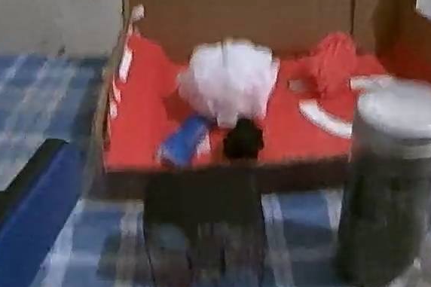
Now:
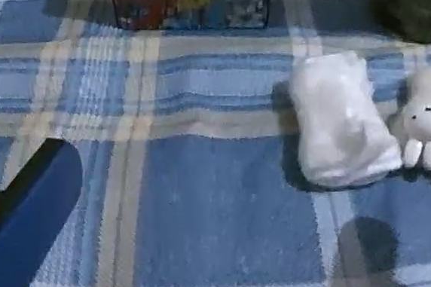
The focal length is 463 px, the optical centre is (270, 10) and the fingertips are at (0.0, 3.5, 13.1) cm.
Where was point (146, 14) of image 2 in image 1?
[176, 282]
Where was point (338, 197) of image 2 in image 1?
out of view
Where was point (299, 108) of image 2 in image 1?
out of view
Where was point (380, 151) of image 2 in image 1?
out of view
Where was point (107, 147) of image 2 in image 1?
out of view
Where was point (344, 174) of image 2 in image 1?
out of view
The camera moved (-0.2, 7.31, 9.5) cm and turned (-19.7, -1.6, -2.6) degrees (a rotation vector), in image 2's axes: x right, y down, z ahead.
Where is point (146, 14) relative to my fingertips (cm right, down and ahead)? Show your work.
Match in image 1: (176, 282)
Lens distortion: too large to triangulate
Estimated depth: about 19.6 cm
Right of the camera: about -5.4 cm
Down from the camera: about 0.2 cm
From the fingertips = (right, down, depth) - fingertips = (-5.4, 0.2, 19.6) - (0.0, 3.5, 13.1) = (-5.4, -3.3, 6.5) cm
Between the fingers? no
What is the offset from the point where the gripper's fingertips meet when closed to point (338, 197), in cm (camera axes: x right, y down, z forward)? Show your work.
Match in image 1: out of view, so can't triangulate
Estimated depth: about 13.8 cm
Right of the camera: about 2.2 cm
Down from the camera: about 6.0 cm
From the fingertips = (right, down, depth) - fingertips = (2.2, 6.0, 13.8) - (0.0, 3.5, 13.1) = (2.2, 2.5, 0.7) cm
Between the fingers? no
